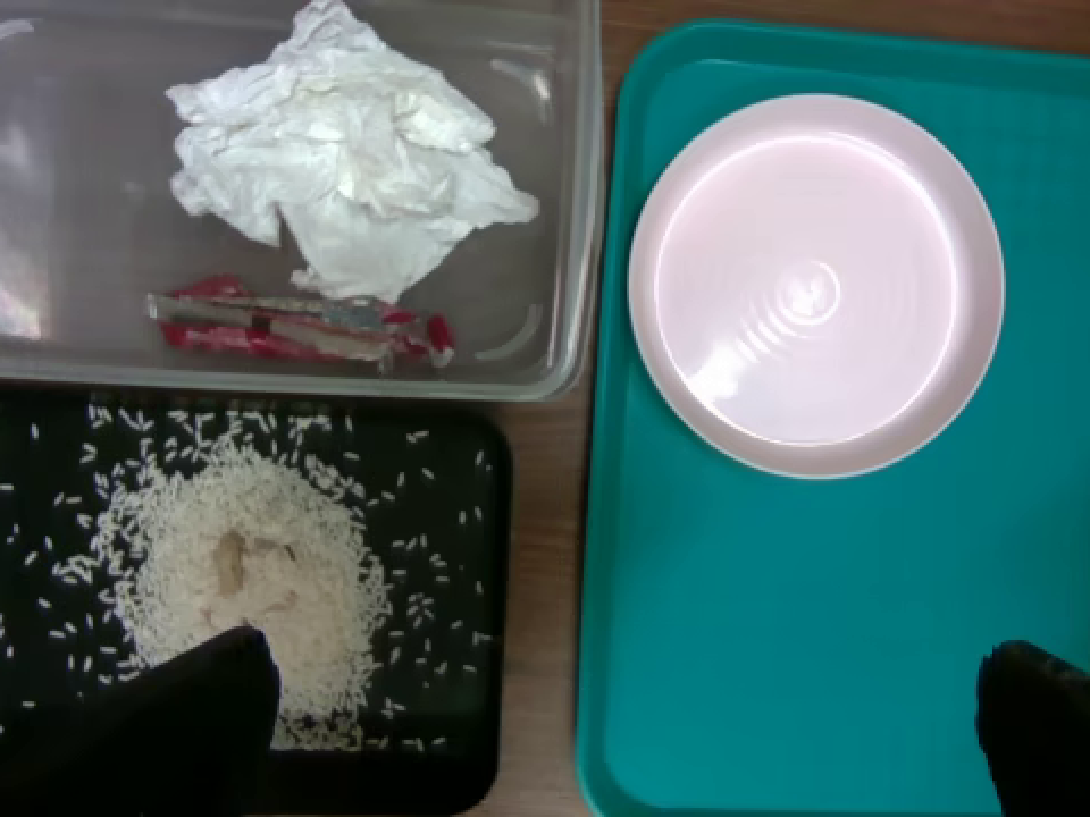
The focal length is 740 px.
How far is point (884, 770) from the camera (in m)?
0.387
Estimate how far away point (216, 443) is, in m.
0.357
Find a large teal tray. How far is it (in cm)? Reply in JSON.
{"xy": [802, 604], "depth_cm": 38.2}
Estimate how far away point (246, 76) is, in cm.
31.1
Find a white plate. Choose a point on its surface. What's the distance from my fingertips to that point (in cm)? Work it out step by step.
Where the fingertips would meet: pixel (623, 671), depth ≈ 9.5 cm
White plate: pixel (818, 253), depth ≈ 37.7 cm
Ahead = object depth − fingertip depth = 37.7 − 9.5 = 28.2 cm
Right of the fingertips ≈ 9.7 cm
Down from the fingertips ≈ -11.4 cm
Straight-line distance = √(ahead² + right² + down²) = √(28.2² + 9.7² + (-11.4)²) = 31.9 cm
